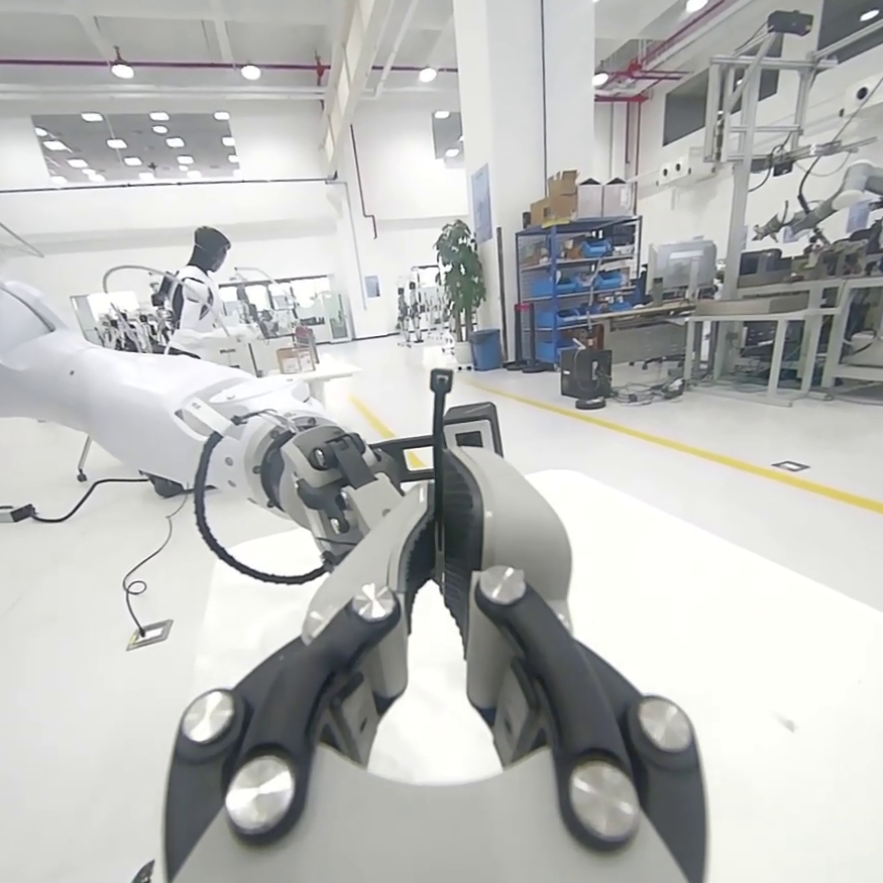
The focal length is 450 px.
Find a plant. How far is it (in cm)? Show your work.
Pixel: (458, 255)
Endpoints: (451, 223), (473, 324)
Span in the image = sqrt((473 - 451)^2 + (324 - 223)^2) = 103 px
Real span: about 119.1 cm
Distance = focal length * real span / span in the image = 450 * 119.1 / 103 = 520.3 cm
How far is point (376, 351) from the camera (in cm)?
627.6
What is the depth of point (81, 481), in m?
3.157
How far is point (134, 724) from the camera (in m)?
1.241
